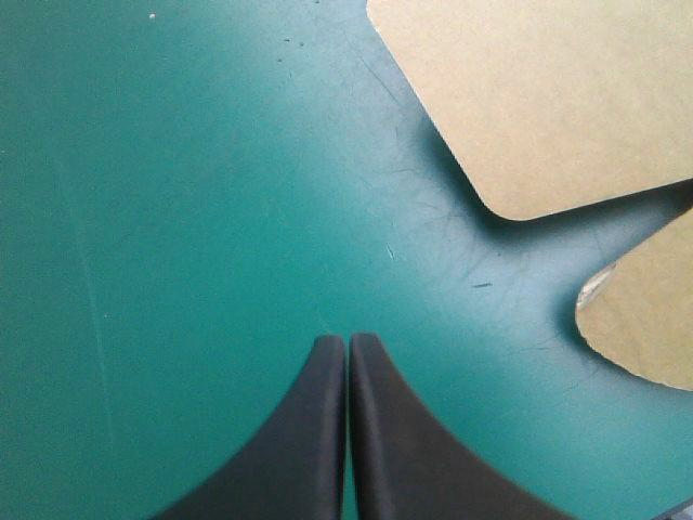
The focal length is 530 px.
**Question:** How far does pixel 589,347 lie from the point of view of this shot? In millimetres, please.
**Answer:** 258

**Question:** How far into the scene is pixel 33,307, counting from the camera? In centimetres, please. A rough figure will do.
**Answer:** 33

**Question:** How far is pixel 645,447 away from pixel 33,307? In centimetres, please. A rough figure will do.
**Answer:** 34

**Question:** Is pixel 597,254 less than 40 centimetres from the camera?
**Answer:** Yes.

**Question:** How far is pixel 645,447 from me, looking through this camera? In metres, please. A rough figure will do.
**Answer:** 0.25

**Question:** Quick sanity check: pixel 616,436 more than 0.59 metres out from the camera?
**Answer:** No.

